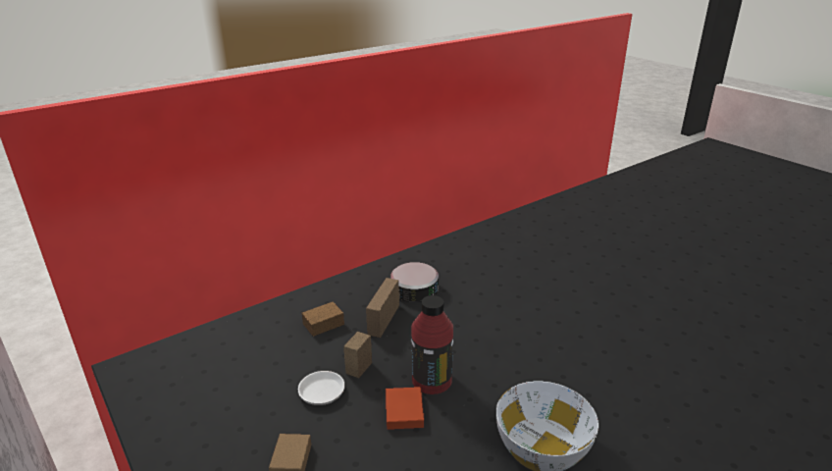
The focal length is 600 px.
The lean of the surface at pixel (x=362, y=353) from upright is 1°.
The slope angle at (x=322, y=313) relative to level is 0°.
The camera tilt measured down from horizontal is 29°.
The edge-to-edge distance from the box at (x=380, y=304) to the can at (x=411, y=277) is 0.012 meters.
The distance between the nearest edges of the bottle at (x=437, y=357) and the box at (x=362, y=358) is 0.069 meters.
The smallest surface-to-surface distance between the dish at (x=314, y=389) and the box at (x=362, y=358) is 0.016 meters.
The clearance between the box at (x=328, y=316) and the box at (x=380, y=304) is 0.047 meters.
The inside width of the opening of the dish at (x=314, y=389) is 0.062 meters.
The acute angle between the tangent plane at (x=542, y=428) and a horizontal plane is 0°.
